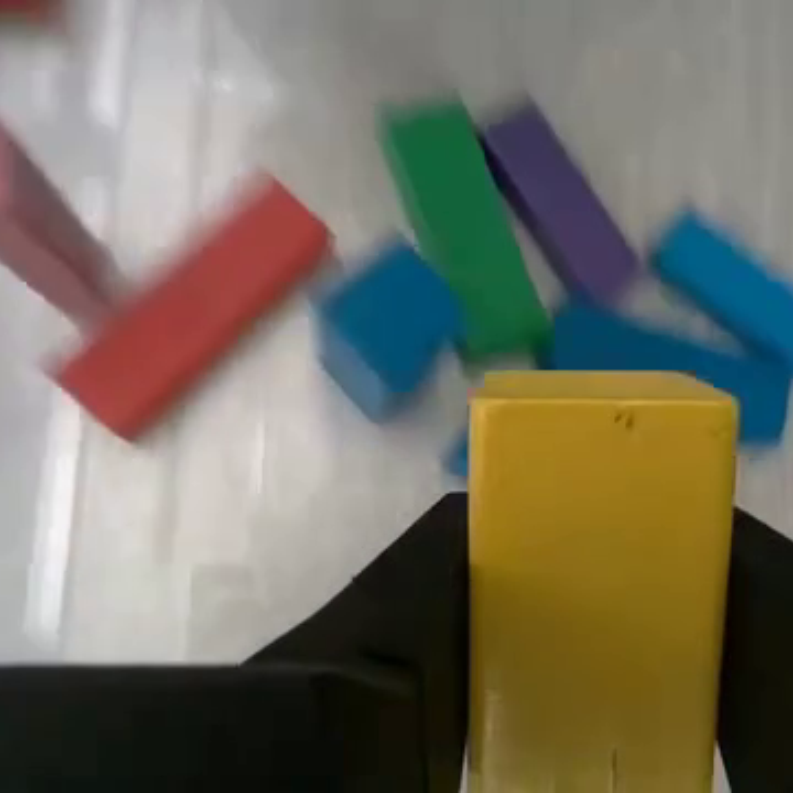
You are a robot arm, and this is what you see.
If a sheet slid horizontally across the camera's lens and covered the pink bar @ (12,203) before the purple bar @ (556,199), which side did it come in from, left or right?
left
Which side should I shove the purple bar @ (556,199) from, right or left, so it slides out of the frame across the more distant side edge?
right
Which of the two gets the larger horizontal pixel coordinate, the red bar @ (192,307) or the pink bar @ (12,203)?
the red bar
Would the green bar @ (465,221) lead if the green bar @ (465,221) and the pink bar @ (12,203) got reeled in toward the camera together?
no
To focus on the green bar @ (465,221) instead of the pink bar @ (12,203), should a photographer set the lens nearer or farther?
farther
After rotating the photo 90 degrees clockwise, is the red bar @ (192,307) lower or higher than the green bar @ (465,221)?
higher
